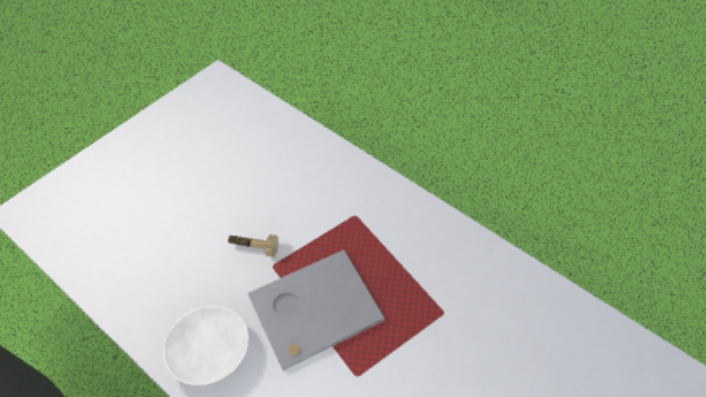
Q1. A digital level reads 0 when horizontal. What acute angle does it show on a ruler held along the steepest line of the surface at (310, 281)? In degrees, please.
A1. 0

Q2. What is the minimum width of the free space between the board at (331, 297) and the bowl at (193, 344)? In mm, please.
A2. 36

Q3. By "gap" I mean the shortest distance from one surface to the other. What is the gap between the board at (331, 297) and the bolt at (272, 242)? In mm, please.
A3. 54

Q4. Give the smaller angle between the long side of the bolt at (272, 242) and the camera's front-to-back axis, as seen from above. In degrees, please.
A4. 75

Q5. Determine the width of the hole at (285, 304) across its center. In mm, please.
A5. 52

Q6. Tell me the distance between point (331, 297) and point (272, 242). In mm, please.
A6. 174

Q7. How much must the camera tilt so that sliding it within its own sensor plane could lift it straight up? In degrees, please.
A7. 53

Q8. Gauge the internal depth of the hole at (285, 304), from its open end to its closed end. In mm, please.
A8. 8

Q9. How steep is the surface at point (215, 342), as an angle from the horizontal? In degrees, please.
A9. 0

